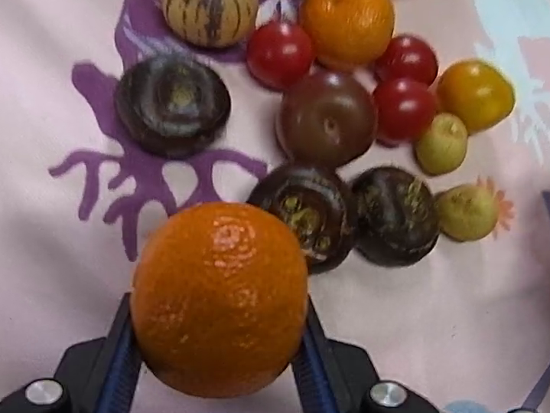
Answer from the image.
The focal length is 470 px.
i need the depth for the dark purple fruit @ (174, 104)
6.7in
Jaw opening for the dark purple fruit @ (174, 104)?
1.6in
